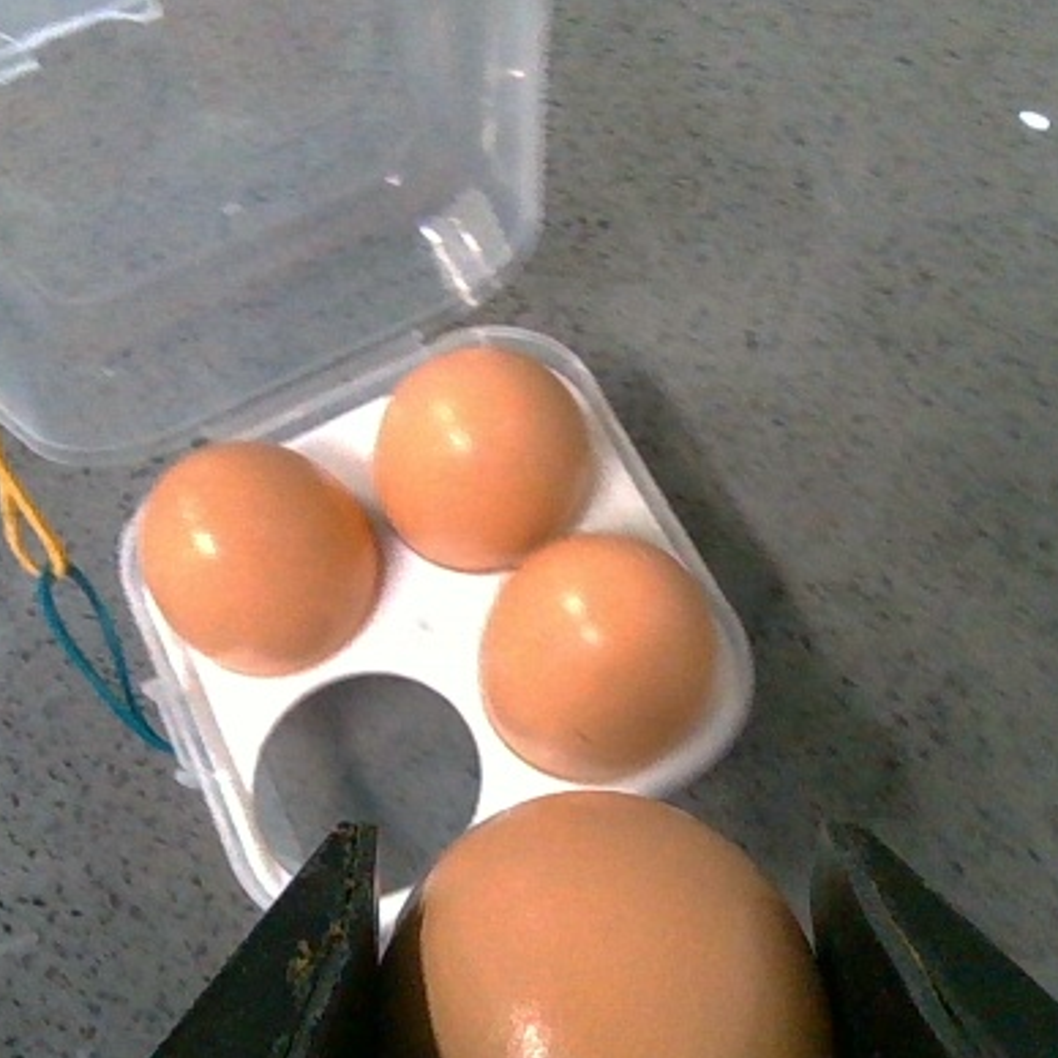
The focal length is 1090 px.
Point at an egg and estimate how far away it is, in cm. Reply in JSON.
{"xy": [606, 1048], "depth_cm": 8.0}
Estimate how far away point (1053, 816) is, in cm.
21.1
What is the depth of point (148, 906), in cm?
21.8
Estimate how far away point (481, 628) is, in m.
0.200
